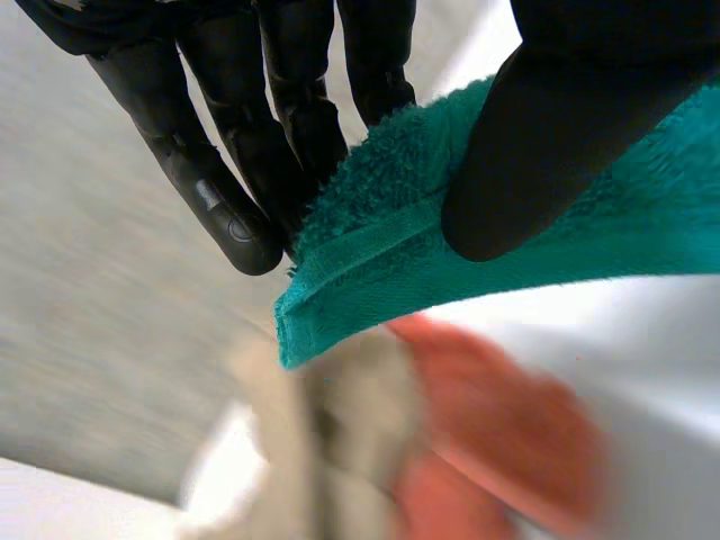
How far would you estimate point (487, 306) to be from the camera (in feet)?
1.08

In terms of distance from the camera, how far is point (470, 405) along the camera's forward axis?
0.27 meters

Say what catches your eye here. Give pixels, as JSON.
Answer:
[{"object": "beige cloth", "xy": [339, 450]}]

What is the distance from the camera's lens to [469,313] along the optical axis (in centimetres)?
33.7

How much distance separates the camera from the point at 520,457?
0.745 ft

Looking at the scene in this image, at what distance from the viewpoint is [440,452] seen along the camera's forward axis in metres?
0.25
